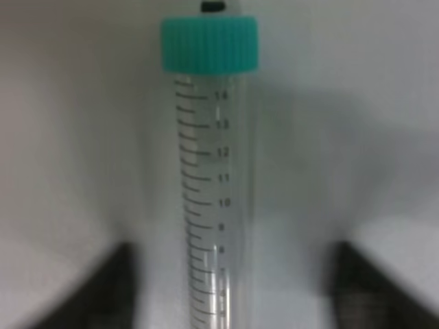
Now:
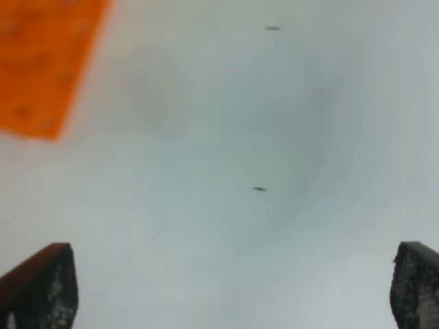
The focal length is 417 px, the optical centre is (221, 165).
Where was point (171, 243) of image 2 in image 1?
out of view
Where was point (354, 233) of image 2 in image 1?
out of view
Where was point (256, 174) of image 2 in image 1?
out of view
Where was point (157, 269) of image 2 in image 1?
out of view
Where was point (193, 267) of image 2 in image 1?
out of view
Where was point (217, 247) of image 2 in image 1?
out of view
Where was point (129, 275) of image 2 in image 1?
out of view
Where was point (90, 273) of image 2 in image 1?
out of view
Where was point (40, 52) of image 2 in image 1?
out of view
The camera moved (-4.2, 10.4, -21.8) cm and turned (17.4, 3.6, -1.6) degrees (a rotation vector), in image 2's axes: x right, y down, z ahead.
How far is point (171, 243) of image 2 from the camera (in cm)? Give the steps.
Match in image 1: out of view, so can't triangulate
Estimated depth ≈ 32.6 cm
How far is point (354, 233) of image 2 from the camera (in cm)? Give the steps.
Match in image 1: out of view, so can't triangulate
Estimated depth ≈ 33.3 cm
